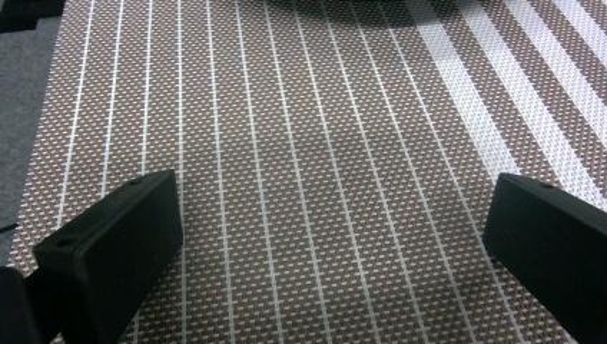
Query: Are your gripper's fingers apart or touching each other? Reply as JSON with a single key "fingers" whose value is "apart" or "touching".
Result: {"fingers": "apart"}
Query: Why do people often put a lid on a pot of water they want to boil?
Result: To trap heat so it boils faster.
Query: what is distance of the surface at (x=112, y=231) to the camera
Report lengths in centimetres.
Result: 6.0 cm
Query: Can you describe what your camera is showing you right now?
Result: I see a brown woven surface with pale stripes, some thin and some wider, filling most of the view. My two dark gripper fingers come in from the lower left and right, and part of a dark object shows at the top edge. A strip of plain grey surface is visible on the far left.
